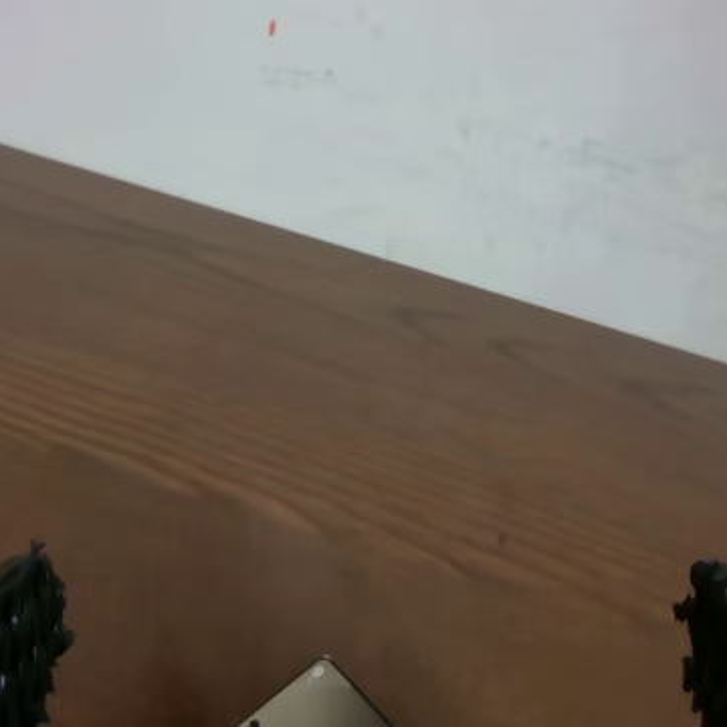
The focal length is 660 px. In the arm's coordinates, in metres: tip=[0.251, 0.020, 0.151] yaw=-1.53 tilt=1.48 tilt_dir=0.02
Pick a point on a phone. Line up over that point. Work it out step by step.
Phone: at (326, 683)
Spot straight below the gripper: below the picture
Error right in the picture ≈ 0.016 m
Error up in the picture ≈ 0.084 m
Picture right, in the arm's axes = (cos(yaw), sin(yaw)) = (cos(-1.53), sin(-1.53)) = (0.041, -0.999)
Picture up, in the arm's axes = (-sin(yaw), cos(yaw)) = (0.999, 0.041)
Move = error right · picture right + error up · picture up = 0.016 · (0.041, -0.999) + 0.084 · (0.999, 0.041) = (0.085, -0.013) m
New position = tip + move = (0.251, 0.020) + (0.085, -0.013) = (0.336, 0.007) m
Length of the move = √(0.085² + (-0.013)²) = 0.086 m
Already lined up (within 0.02 m)? 0.086 ≥ 0.02, so no
